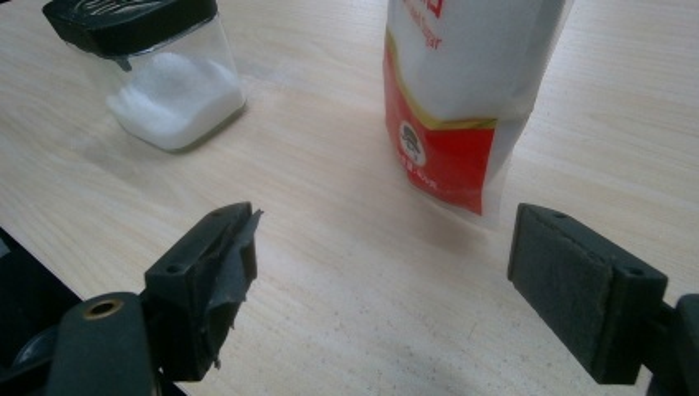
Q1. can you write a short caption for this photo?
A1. a robot gripper is open over a pale wooden table with a bag and a clear container on it.

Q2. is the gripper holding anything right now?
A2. no, the gripper is open and there's nothing between its fingers.

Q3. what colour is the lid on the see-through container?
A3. the lid is black.

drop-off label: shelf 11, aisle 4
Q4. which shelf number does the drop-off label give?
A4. shelf 11

Q5. Which is the closer of the two, the pouch at (462,106) or the jar at (170,81)?
A5. the pouch

Q6. Estimate the distance that separates the pouch at (462,106) and the jar at (170,81). Measure in meters.
A6. 0.170 metres

